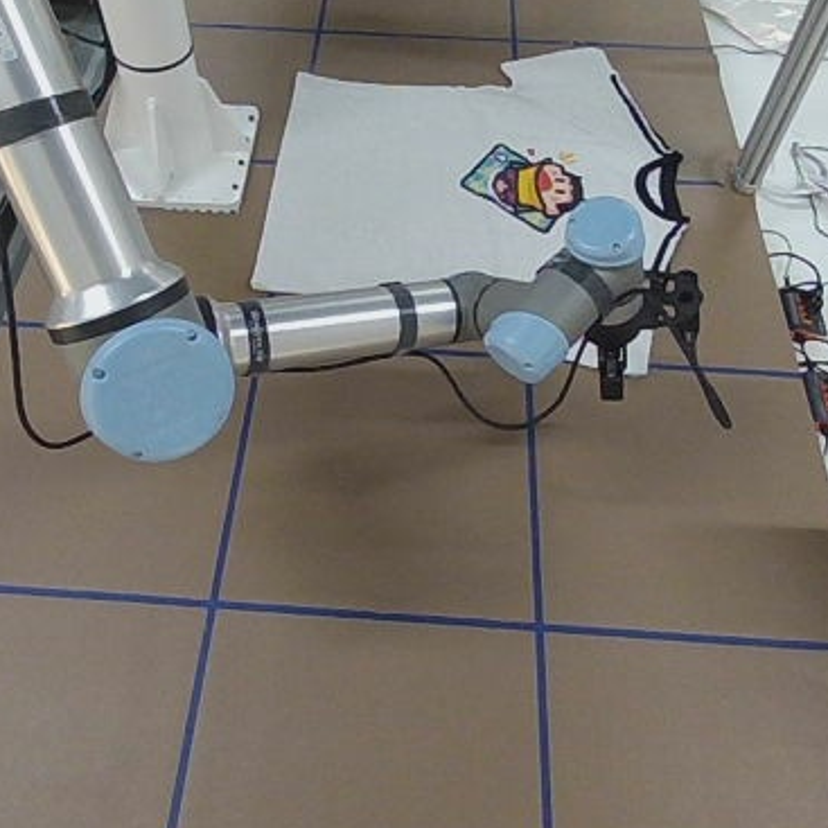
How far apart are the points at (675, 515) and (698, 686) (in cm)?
21.8
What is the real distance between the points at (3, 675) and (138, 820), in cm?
23.6
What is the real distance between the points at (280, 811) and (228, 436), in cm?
47.4
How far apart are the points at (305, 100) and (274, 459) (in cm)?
76.9
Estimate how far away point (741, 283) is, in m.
1.32
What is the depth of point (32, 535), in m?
1.07
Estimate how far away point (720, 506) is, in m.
1.10
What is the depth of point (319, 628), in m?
1.01
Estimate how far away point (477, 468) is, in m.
1.14
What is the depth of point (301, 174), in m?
1.46
